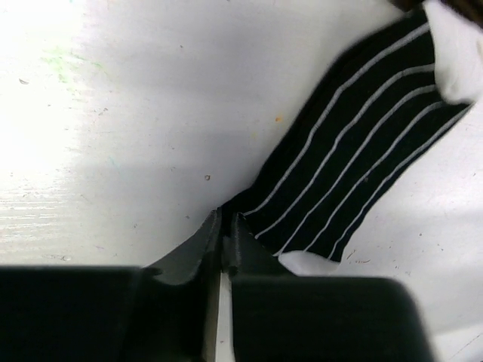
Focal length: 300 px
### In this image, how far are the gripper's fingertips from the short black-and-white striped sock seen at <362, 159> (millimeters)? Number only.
78

